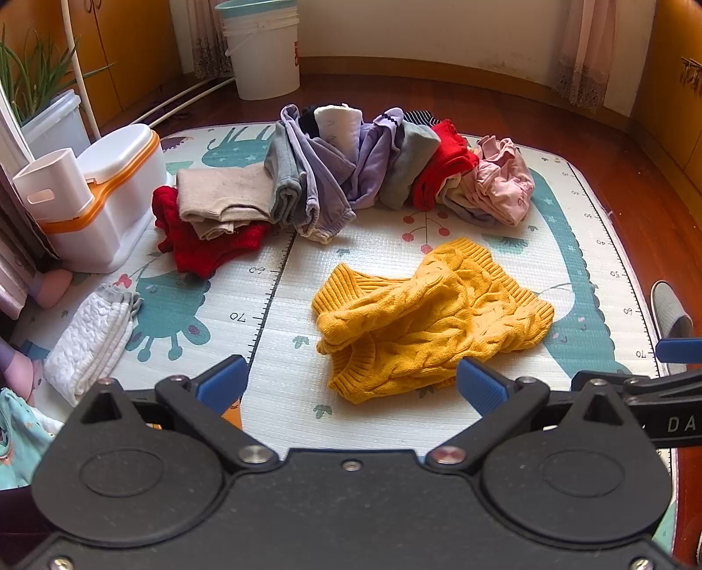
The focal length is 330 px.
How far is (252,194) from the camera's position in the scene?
0.64 metres

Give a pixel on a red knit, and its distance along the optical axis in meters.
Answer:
[207, 256], 0.578 meters

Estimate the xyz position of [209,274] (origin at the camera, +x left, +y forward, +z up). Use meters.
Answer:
(0.278, 0.587, 0.022)

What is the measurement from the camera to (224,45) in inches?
45.05

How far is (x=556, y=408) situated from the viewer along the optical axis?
0.08 meters

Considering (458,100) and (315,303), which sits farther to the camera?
(458,100)

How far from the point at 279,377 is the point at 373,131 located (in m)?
0.51

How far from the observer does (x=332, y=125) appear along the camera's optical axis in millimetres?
615

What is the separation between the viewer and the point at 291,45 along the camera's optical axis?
1076 mm

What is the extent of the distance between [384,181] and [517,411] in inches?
24.66

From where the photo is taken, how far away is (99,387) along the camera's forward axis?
7.4 centimetres

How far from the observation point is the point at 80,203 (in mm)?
472

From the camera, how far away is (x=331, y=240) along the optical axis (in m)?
0.63

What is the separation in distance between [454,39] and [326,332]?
1.47 m

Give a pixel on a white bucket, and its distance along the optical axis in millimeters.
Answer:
(263, 52), 1036 millimeters

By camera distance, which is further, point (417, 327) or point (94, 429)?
point (417, 327)

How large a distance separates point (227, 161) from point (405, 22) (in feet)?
3.46

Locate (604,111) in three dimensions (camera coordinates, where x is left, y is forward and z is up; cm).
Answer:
(-129.1, 111.4, 89.6)

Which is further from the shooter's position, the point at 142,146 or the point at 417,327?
the point at 142,146

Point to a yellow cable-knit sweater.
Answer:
(431, 318)

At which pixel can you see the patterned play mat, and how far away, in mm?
(272, 421), 426 mm
